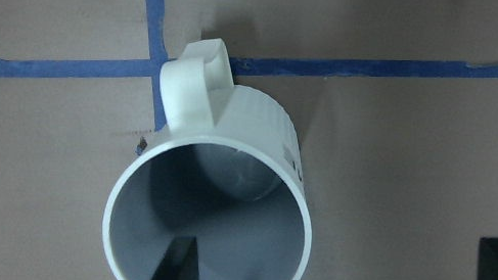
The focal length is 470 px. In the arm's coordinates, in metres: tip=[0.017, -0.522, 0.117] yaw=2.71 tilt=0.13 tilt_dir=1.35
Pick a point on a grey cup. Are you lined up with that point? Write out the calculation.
Grey cup: at (213, 221)
Spot straight below the gripper: (314, 134)
Offset right in the image ≈ -0.057 m
Offset up in the image ≈ -0.043 m
Image right, in the arm's axes = (cos(yaw), sin(yaw)) = (cos(2.71), sin(2.71)) = (-0.908, 0.418)
Image up, in the arm's axes = (-sin(yaw), cos(yaw)) = (-0.418, -0.908)
Move = offset right × image right + offset up × image up = -0.057 × (-0.908, 0.418) + (-0.043) × (-0.418, -0.908) = (0.070, 0.015) m
Goal = tip + move = (0.017, -0.522) + (0.070, 0.015) = (0.087, -0.507) m
Length of the move = √(0.070² + 0.015²) = 0.072 m
Lined up (within 0.02 m)? 0.072 ≥ 0.02, so no
